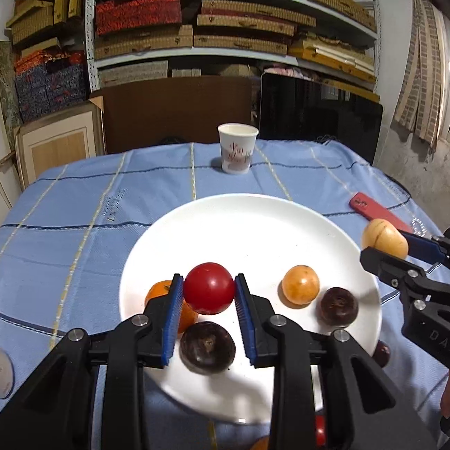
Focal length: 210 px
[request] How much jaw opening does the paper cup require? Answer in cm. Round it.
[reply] 6 cm.
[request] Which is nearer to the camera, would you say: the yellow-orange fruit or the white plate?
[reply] The yellow-orange fruit.
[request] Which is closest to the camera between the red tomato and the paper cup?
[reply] The red tomato.
